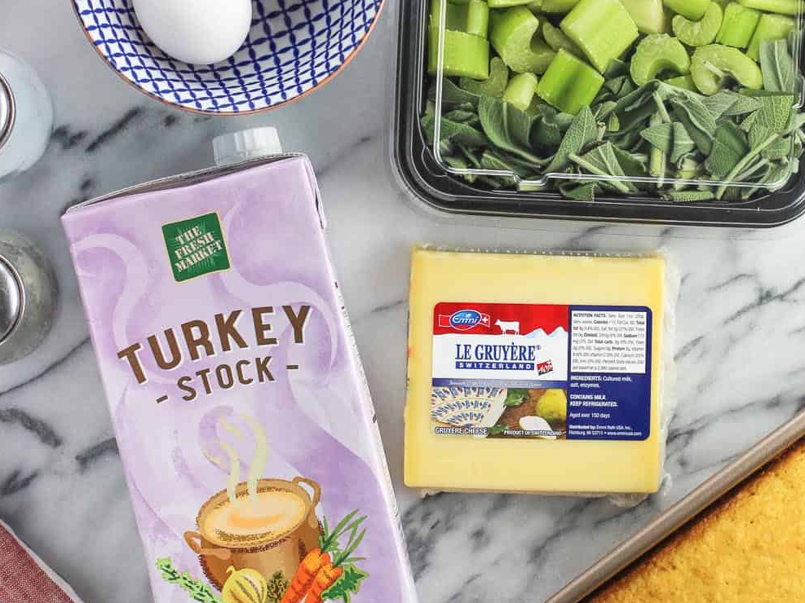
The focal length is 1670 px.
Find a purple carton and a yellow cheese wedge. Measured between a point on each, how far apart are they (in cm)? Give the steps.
Purple carton: at (247, 442), depth ~ 59.8 cm
Yellow cheese wedge: at (534, 371), depth ~ 65.5 cm
Gap across the image ~ 10.8 cm
Depth gap = 65.5 - 59.8 = 5.7 cm
Straight-line distance = sqrt(gap across the image**2 + depth gap**2) = sqrt(10.8**2 + 5.7**2) = 12.2 cm
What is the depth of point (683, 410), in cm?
67.8
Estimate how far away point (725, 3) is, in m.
0.64
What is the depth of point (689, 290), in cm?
67.8
